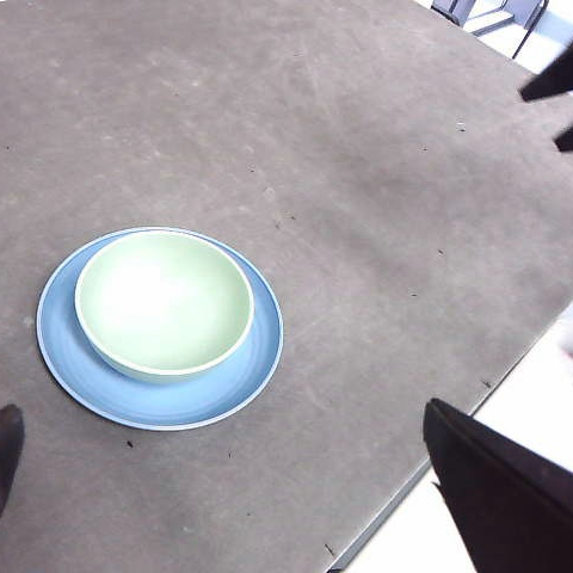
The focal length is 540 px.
distance from fingertips to the blue plate seen at (262, 351): 33.9 cm.
the green bowl seen at (164, 302) side-to-side offset: 5.6 cm to the left.
distance camera to the green bowl seen at (164, 302): 48.0 cm.
